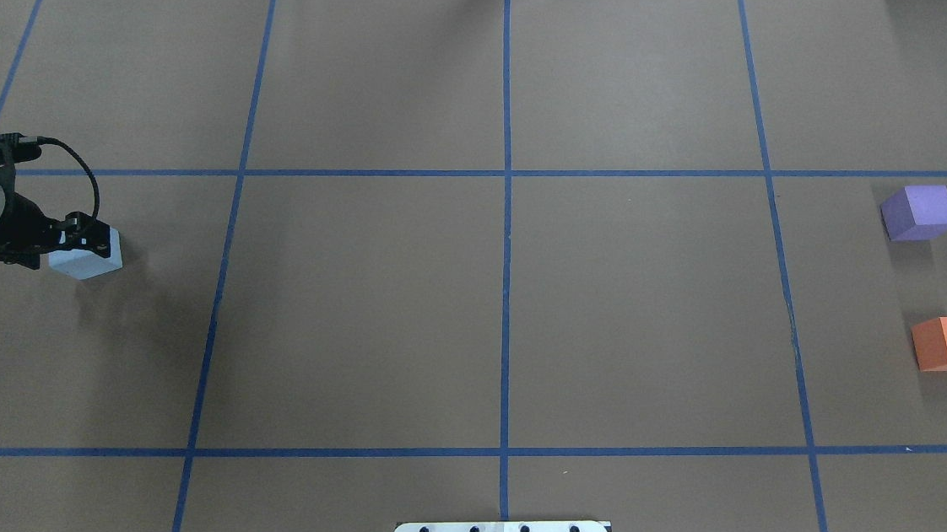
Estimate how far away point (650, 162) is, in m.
0.908
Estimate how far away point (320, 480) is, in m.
0.741
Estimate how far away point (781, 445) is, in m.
0.764
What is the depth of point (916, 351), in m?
0.807
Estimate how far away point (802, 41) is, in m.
0.993
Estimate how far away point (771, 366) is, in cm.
79.6
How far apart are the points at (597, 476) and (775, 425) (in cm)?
24.6
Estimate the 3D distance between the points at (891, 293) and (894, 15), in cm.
51.6
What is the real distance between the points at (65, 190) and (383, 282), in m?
0.512
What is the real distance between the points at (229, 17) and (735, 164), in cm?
87.3
